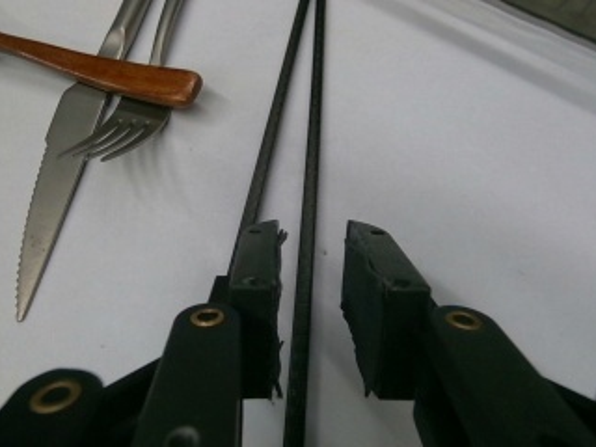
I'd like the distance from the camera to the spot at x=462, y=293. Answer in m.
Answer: 0.127 m.
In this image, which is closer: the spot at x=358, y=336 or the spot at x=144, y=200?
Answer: The spot at x=358, y=336.
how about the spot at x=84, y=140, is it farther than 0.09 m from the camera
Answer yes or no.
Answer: Yes.
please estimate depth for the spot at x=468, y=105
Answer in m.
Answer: 0.158 m.
